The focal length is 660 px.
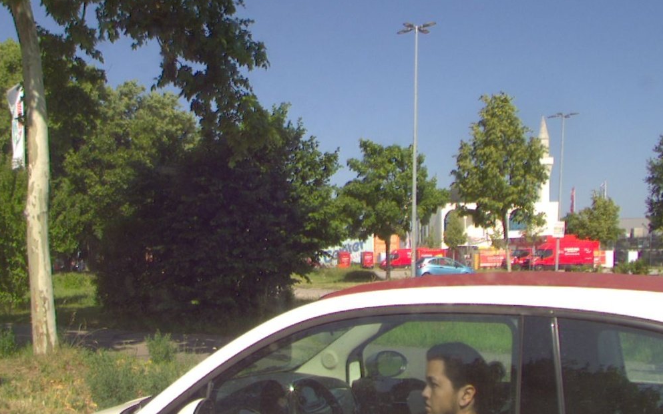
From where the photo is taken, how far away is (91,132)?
12361mm

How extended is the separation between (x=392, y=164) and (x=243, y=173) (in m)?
23.6

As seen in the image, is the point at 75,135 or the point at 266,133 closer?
the point at 266,133

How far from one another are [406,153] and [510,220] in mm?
17771

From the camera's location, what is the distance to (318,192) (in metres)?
17.0

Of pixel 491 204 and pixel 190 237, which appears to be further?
pixel 491 204

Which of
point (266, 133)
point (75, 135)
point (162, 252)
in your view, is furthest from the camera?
point (162, 252)

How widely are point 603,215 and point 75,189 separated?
128 ft

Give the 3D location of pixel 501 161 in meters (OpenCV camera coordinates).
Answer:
(4.91, -1.25, 20.63)

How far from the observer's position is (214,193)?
14256mm

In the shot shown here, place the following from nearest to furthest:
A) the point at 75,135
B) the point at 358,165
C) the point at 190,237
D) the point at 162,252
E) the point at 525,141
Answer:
the point at 75,135, the point at 190,237, the point at 162,252, the point at 525,141, the point at 358,165

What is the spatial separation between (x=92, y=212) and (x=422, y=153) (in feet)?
63.1

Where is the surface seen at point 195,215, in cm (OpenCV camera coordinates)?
(-308, 16, 1471)

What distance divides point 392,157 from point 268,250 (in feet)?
73.7

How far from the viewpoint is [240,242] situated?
15.2 meters

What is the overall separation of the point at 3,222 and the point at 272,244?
31.0ft

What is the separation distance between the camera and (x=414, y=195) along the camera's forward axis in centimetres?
3423

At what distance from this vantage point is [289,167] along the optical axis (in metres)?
15.9

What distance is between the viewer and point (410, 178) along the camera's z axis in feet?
122

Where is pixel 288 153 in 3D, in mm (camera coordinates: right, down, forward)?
(-1069, -1278, 16410)

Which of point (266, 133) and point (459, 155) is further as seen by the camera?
point (459, 155)

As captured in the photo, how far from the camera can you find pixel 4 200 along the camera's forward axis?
19.7m

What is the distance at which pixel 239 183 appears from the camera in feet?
47.6
